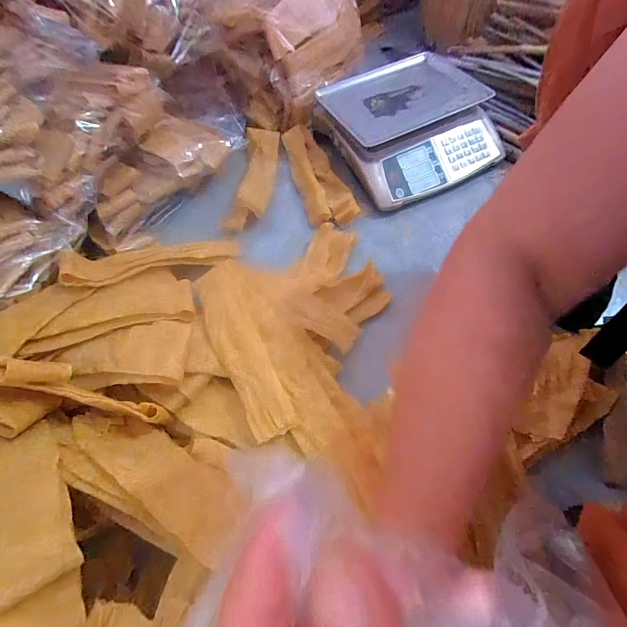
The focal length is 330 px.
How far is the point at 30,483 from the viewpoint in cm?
37.6

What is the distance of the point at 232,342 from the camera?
0.502 m

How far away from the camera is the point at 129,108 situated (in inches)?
25.15

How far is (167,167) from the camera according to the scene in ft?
2.276

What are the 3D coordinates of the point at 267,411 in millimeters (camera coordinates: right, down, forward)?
(-64, 137, 465)

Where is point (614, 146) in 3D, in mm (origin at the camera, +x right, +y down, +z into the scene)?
(165, -92, 182)

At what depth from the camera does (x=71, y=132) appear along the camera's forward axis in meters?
0.577

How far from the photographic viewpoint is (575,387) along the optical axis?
495 millimetres

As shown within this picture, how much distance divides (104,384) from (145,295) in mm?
161

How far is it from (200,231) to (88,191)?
0.731 ft

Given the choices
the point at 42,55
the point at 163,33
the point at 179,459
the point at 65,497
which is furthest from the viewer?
the point at 163,33

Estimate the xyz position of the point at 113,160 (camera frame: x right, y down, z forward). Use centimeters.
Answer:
(-37.9, -29.1, 63.0)

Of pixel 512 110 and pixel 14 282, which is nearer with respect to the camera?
pixel 14 282

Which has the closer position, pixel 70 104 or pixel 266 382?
pixel 266 382

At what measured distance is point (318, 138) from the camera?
2.702 ft

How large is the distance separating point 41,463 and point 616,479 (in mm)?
731

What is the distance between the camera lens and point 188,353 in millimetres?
500

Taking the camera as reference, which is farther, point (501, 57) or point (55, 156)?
point (501, 57)

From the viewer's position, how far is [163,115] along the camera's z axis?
0.733 meters

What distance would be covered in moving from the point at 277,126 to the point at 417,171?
0.365 metres

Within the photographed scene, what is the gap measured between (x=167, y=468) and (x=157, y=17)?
2.956ft

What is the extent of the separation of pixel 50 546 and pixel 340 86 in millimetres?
938

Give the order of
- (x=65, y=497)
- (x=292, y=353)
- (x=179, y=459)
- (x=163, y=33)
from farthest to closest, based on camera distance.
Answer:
1. (x=163, y=33)
2. (x=292, y=353)
3. (x=179, y=459)
4. (x=65, y=497)
